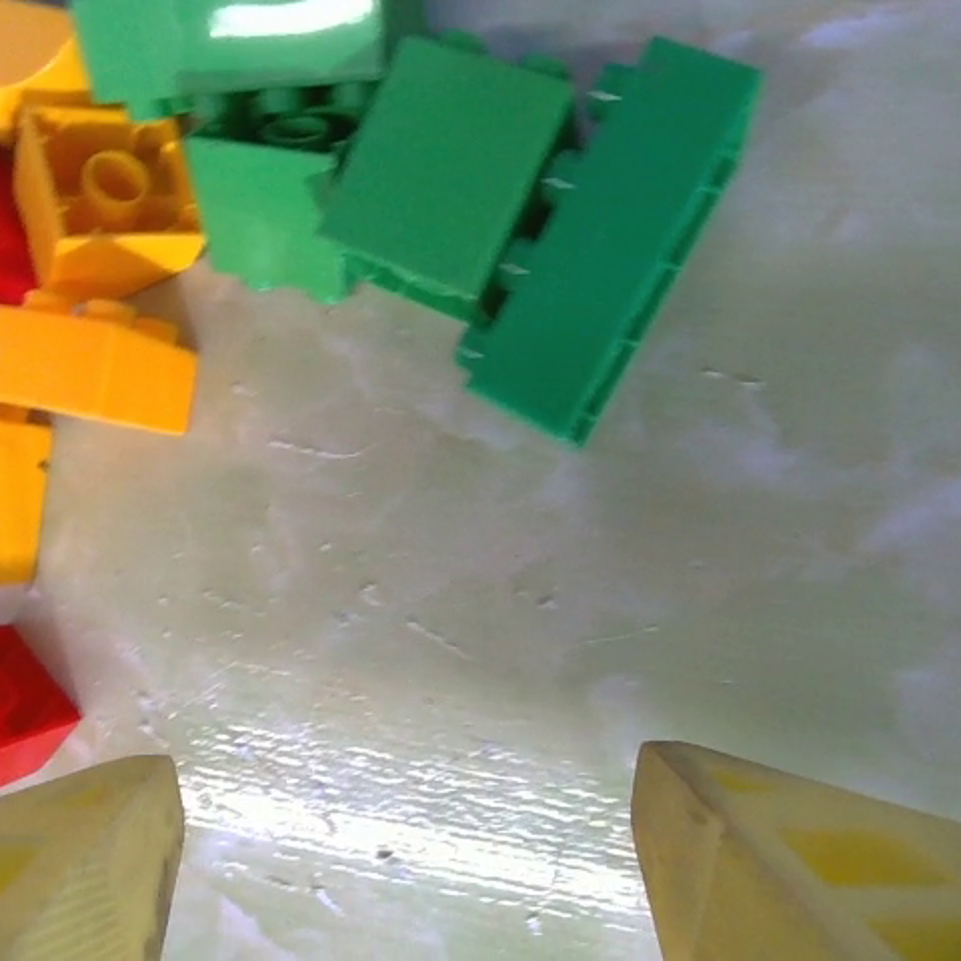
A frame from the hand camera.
> After an up-down flip of the picture, where would the green brick at column 263, row 159 sit relative to the green lego at column 589, row 285: left or right?
left
> To put the green lego at column 589, row 285 on the opposite side of the green brick at column 263, row 159 in the camera's view, should it be moved left or right?
left
